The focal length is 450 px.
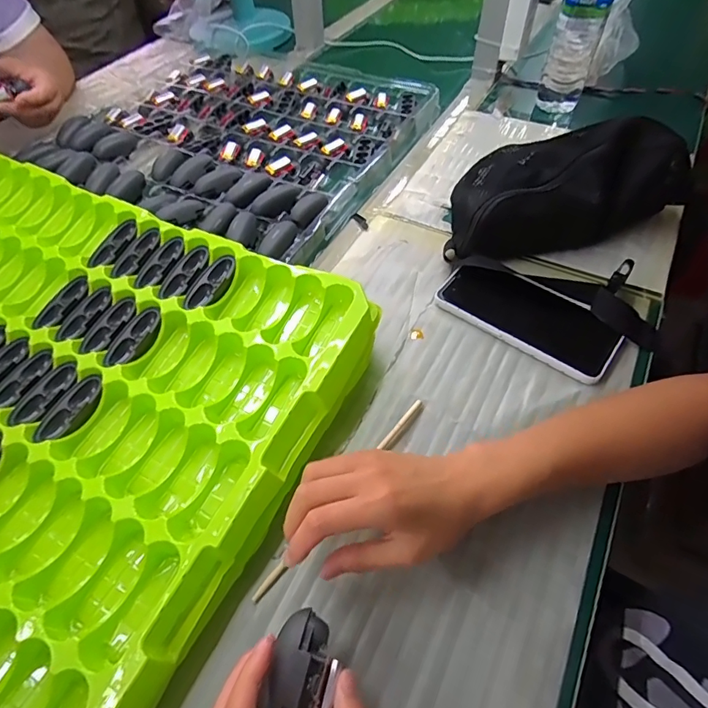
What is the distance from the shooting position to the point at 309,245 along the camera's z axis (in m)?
0.50

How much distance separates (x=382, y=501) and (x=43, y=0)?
223.4 centimetres

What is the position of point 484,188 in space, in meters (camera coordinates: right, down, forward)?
(0.139, -0.177, 0.483)

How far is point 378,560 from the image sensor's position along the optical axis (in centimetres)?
27.5

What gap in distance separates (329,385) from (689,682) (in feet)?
0.96

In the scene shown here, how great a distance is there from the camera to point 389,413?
1.268 ft

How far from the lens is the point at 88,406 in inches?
14.54

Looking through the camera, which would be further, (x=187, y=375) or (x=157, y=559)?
(x=187, y=375)

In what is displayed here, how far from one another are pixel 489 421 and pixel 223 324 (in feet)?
0.77

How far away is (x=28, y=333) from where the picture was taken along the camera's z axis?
1.332ft

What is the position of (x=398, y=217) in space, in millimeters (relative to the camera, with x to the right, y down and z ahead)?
(53, -164, 542)

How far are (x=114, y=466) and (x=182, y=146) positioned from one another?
1.513 ft

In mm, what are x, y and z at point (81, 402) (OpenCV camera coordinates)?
(-223, 39, 370)

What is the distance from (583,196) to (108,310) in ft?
1.60

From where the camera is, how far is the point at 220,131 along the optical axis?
2.091 ft

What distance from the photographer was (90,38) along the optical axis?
5.570 ft

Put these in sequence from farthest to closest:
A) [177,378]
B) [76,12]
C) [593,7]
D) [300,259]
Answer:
[76,12] → [593,7] → [300,259] → [177,378]

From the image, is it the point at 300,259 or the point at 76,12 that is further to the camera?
the point at 76,12

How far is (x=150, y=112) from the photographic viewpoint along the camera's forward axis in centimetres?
66.8

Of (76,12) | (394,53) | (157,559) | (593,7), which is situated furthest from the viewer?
(76,12)

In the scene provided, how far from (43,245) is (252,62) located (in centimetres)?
55.8

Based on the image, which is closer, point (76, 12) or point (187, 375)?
point (187, 375)

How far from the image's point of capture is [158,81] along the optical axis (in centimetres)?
73.4
